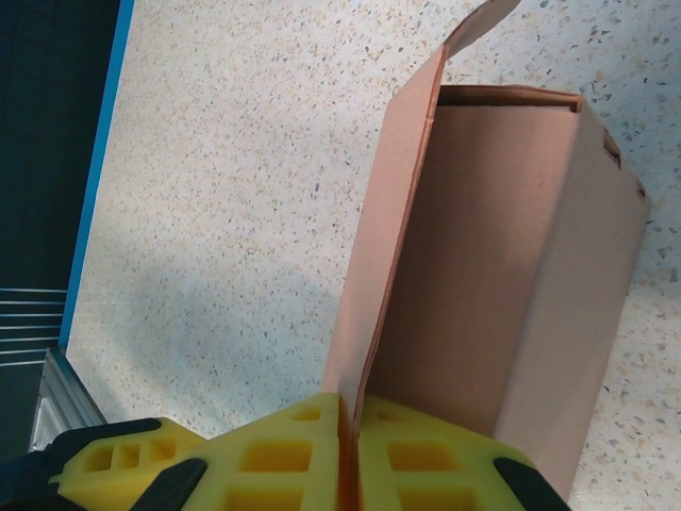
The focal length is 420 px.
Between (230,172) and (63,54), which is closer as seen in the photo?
(230,172)

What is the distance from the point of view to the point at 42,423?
23.42 inches

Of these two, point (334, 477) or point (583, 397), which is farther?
point (583, 397)

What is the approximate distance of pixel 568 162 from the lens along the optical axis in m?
0.080

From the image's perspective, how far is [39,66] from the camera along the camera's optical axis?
52.1 cm

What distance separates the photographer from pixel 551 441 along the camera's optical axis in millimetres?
120

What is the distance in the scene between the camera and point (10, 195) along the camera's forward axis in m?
0.534

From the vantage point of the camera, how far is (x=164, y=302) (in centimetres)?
38.4

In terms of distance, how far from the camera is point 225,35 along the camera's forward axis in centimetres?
35.4

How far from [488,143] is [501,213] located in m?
0.015

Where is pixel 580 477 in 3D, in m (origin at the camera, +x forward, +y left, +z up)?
(0.156, -0.090, -0.083)

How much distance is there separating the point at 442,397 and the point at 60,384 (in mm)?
641

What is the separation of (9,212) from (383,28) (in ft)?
1.814

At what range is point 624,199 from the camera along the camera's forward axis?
12.0 centimetres

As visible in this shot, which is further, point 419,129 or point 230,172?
point 230,172

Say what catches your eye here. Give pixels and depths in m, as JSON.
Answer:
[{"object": "box", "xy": [499, 256], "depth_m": 0.085}]

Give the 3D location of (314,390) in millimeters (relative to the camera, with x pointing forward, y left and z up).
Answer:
(250, 17, -78)

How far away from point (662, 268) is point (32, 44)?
672 millimetres
